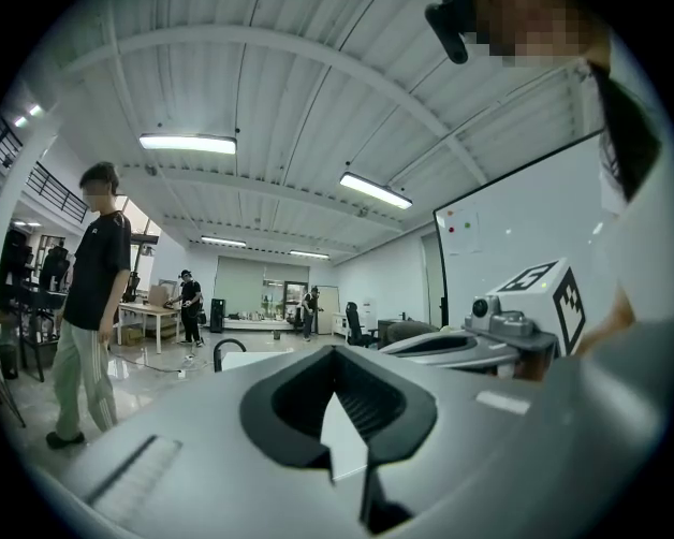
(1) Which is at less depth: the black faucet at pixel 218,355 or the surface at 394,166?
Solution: the black faucet at pixel 218,355
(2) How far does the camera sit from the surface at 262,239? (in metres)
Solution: 3.790 metres
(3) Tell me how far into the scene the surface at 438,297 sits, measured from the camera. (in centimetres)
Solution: 291.1 centimetres
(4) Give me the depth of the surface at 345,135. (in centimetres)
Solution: 142.6 centimetres
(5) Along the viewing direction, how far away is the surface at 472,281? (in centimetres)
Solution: 67.8 centimetres
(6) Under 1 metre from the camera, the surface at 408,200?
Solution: nope
